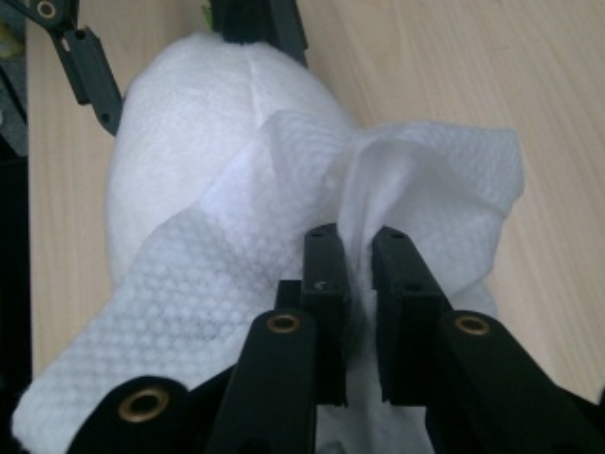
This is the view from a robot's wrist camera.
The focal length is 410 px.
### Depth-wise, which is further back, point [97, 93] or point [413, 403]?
Looks like point [97, 93].

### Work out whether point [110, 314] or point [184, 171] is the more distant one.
Point [184, 171], it's more distant.

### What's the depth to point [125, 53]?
I'd estimate 28.7 centimetres.

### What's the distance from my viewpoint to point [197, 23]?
The camera is 29.6 centimetres from point [197, 23].

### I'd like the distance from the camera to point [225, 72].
Around 14.0 centimetres.

